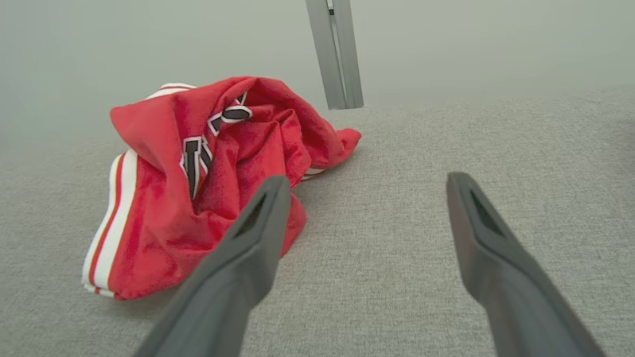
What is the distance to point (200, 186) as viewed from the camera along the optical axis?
25.1cm

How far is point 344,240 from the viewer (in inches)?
10.72

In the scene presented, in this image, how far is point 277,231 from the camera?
0.10 metres

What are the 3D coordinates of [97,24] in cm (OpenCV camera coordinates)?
(-43.7, -30.8, 79.3)

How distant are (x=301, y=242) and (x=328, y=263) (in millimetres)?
30

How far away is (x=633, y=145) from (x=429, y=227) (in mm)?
196

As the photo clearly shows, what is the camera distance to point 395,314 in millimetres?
220

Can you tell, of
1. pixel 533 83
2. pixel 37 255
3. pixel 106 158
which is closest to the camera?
pixel 37 255

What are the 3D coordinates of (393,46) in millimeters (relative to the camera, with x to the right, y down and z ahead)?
(140, -243, 699)

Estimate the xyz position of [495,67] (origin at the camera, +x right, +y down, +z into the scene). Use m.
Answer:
(0.325, -0.202, 0.682)

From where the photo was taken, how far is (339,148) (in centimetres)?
32.9

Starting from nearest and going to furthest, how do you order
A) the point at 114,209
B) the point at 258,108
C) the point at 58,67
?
the point at 114,209
the point at 258,108
the point at 58,67

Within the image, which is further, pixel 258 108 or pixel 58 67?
pixel 58 67

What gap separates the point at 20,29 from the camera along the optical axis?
837mm

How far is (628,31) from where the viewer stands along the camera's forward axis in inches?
23.61

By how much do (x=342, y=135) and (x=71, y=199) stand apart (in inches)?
10.61

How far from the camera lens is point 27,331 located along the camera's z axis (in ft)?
0.88

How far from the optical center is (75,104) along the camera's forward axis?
918 mm

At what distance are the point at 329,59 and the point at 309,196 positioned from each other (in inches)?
19.19

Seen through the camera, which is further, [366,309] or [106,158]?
[106,158]

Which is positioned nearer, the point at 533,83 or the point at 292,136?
the point at 292,136

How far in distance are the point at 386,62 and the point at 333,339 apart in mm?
601

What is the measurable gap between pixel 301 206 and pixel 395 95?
0.53 metres
